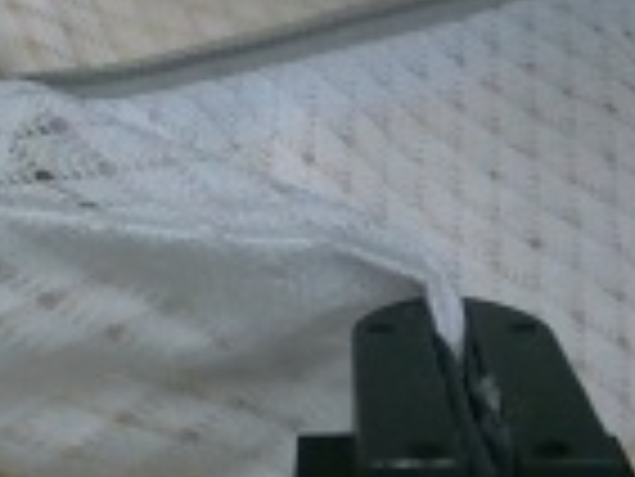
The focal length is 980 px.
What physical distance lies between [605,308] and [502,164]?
30 millimetres

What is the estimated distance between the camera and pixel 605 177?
0.158 meters

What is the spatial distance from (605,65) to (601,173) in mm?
22

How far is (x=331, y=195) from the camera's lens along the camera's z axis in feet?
0.485

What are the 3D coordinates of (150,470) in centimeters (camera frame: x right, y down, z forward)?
(-1.8, 2.5, 10.6)

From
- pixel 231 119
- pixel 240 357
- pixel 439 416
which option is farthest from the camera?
pixel 231 119

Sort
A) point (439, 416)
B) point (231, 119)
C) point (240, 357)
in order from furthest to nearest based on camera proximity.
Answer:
1. point (231, 119)
2. point (240, 357)
3. point (439, 416)

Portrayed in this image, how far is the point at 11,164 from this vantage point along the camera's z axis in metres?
0.125

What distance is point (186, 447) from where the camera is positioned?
107mm

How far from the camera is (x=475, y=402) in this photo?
0.288 feet

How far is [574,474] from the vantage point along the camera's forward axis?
0.074 metres

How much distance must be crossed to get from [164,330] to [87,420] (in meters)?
0.013

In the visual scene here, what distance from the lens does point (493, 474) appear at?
0.256 ft

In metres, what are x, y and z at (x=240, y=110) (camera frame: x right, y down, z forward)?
(-0.011, -0.019, 0.153)

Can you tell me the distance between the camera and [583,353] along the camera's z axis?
0.133 meters

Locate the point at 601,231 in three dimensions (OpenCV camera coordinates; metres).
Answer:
(0.045, -0.001, 0.152)

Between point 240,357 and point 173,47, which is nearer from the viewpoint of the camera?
point 240,357

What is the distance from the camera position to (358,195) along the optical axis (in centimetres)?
14.9

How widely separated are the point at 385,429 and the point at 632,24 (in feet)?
0.385

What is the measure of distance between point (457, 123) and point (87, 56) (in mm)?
60

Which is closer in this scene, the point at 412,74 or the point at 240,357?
the point at 240,357
